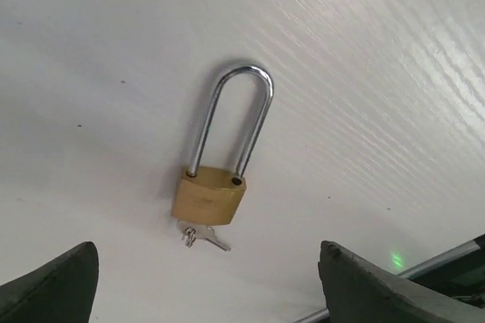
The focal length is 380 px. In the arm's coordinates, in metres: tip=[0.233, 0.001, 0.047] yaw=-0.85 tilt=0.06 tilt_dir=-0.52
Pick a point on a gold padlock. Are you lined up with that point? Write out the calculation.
Gold padlock: at (212, 188)
Going straight down, the gripper lands at: (205, 194)
Offset right in the image ≈ 0.003 m
Offset up in the image ≈ 0.002 m
Image right, in the arm's axes = (cos(yaw), sin(yaw)) = (cos(-0.85), sin(-0.85)) = (0.660, -0.751)
Image up, in the arm's axes = (-sin(yaw), cos(yaw)) = (0.751, 0.660)
Move = offset right × image right + offset up × image up = 0.003 × (0.660, -0.751) + 0.002 × (0.751, 0.660) = (0.003, -0.001) m
Target = tip + move = (0.233, 0.001) + (0.003, -0.001) = (0.236, 0.000) m
Distance to move = √(0.003² + (-0.001)²) = 0.003 m
Lined up (within 0.02 m)? 0.003 < 0.02, so yes
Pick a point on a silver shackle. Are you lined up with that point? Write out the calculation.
Silver shackle: at (253, 70)
Going straight down, the gripper lands at: (205, 194)
Offset right in the image ≈ 0.019 m
Offset up in the image ≈ 0.054 m
Image right, in the arm's axes = (cos(yaw), sin(yaw)) = (cos(-0.85), sin(-0.85)) = (0.660, -0.751)
Image up, in the arm's axes = (-sin(yaw), cos(yaw)) = (0.751, 0.660)
Move = offset right × image right + offset up × image up = 0.019 × (0.660, -0.751) + 0.054 × (0.751, 0.660) = (0.053, 0.021) m
Target = tip + move = (0.233, 0.001) + (0.053, 0.021) = (0.286, 0.022) m
Distance to move = √(0.053² + 0.021²) = 0.057 m
Lined up (within 0.02 m)? 0.057 ≥ 0.02, so no
